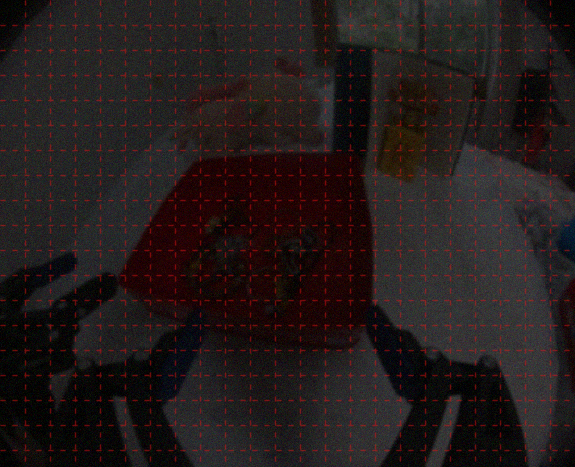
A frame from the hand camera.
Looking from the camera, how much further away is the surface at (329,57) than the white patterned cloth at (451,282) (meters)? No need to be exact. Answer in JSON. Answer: {"result_m": 1.09}
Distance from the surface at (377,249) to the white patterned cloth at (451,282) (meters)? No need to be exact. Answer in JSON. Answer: {"result_m": 0.10}
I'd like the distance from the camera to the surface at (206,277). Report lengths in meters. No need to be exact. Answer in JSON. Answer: {"result_m": 0.26}
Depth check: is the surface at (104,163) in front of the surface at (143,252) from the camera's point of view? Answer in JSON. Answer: {"result": false}
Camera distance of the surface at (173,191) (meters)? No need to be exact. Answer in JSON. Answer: {"result_m": 0.28}
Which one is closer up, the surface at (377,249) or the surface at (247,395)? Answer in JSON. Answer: {"result": "surface at (247,395)"}
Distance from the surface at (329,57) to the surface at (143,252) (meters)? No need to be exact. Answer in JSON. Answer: {"result_m": 1.80}
